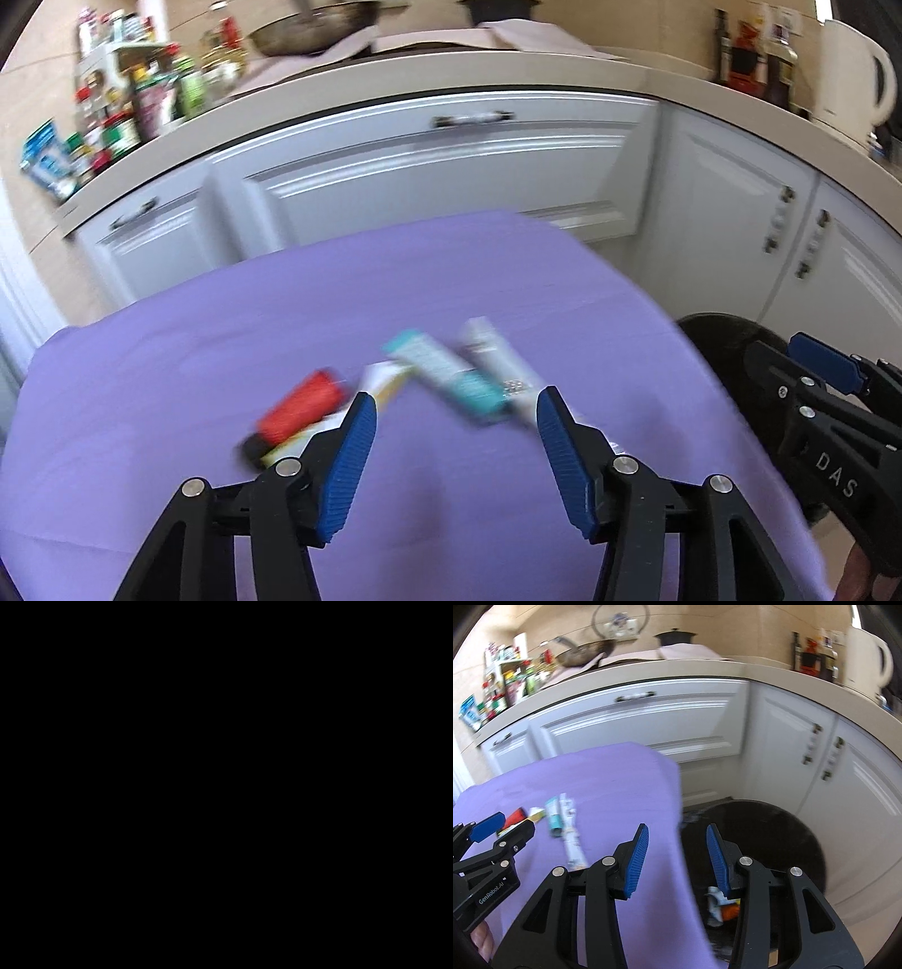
Can you measure the black bin @ (775, 828) to the teal tube @ (553, 817) in cm? Leave out the unit. 37.7
Let me know the depth of the black bin @ (775, 828). [cm] Leave out the unit. 29.7
Roughly how far is the spot at (733, 885) from the spot at (545, 774) in the actual scene in cm? Leave out the unit. 37.5
So how far away from us is the teal tube @ (553, 817) in this picture in cm? Leave out the unit. 18.1
Is the separation between the spot at (733, 885) and the camera under 4 cm? no
Estimate depth: the spot at (545, 774). [cm] Leave out the unit. 28.0
How far does the camera sit from the spot at (791, 676) in cm? Leave out the unit. 31.4
